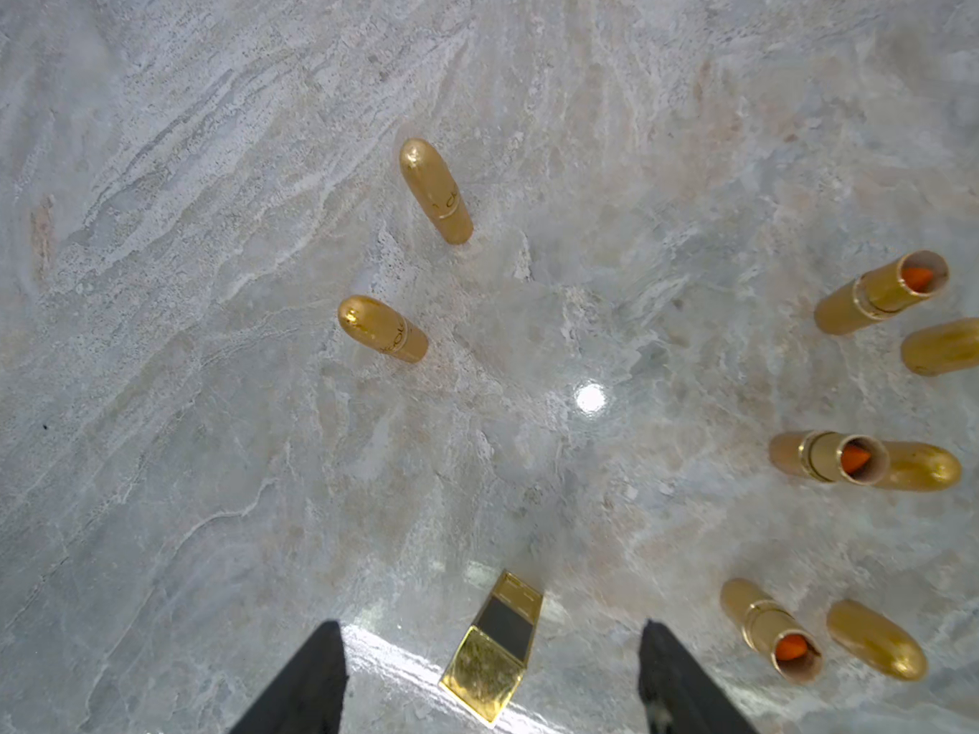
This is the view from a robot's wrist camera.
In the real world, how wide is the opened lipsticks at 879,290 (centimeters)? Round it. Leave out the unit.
2

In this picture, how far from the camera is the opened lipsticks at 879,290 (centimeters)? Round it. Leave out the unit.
18

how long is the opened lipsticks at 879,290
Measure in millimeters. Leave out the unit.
56

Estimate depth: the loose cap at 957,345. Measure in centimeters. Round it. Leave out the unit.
19

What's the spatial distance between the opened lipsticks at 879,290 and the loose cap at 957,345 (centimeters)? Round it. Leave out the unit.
4

